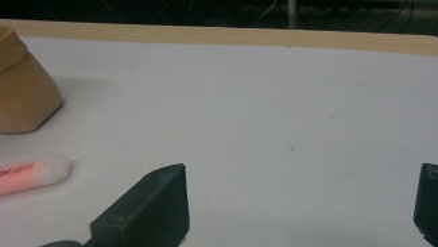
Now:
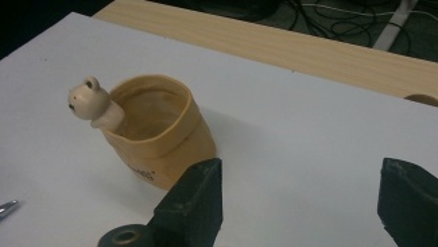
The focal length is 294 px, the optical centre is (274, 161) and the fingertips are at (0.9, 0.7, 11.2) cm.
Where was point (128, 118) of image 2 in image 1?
out of view
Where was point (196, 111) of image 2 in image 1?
[19, 44]
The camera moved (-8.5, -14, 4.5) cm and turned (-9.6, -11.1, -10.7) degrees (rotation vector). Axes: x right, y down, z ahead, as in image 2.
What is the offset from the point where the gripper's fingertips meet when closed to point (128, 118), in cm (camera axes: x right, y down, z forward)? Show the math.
In image 1: out of view, so can't triangulate
Depth by eye ≈ 24.2 cm
Right of the camera = (x − centre x) × depth / focal length = (128 − 274) × 24.2 / 294 = -12.0 cm
Down from the camera = (y − centre y) × depth / focal length = (118 − 161) × 24.2 / 294 = -3.5 cm
Offset = (right, down, depth) − fingertips = (-12.0, -3.5, 24.2) − (0.9, 0.7, 11.2) = (-12.9, -4.2, 13.0) cm
Is that point where the fingertips would close? no
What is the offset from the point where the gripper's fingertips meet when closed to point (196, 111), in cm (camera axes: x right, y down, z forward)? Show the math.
In image 1: (19, 44)
Lens distortion: small
Without the rotation = (19, 44) rotated by (9.6, 11.1, 10.7) degrees = (116, -37)
Disparity in y = -37 − 111 = -148 px
Pixels from centre = -37 − 161 = -198 px
Depth = (focal length × move down − pixels from centre × move ahead) / disparity = (294 × (-14) − (-198) × 4.5) / (-148) = (-4116 − (-891)) / (-148) = -3225 / (-148) = 21.8 cm
Right of the camera = (x − centre x) × depth / focal length = (196 − 274) × 21.8 / 294 = -5.8 cm
Down from the camera = (y − centre y) × depth / focal length = (111 − 161) × 21.8 / 294 = -3.7 cm
Offset = (right, down, depth) − fingertips = (-5.8, -3.7, 21.8) − (0.9, 0.7, 11.2) = (-6.7, -4.4, 10.6) cm
Is that point where the fingertips would close? no
